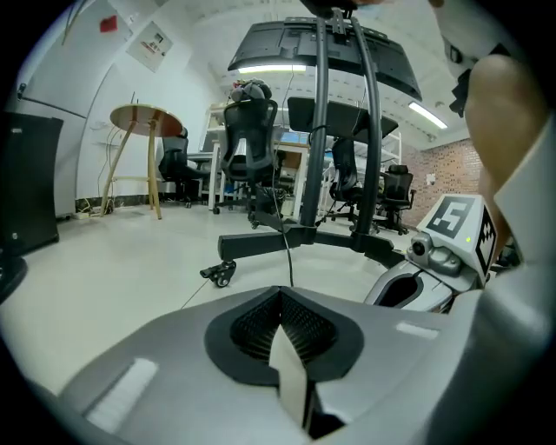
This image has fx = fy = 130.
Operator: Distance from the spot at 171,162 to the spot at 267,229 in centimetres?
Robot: 142.5 centimeters
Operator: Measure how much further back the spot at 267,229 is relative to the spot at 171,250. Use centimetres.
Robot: 45.3 centimeters
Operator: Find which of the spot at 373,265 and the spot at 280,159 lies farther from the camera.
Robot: the spot at 280,159
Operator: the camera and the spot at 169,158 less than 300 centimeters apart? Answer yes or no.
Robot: yes
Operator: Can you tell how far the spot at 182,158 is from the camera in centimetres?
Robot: 151.2 centimeters
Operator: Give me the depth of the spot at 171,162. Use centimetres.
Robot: 118.7 centimeters
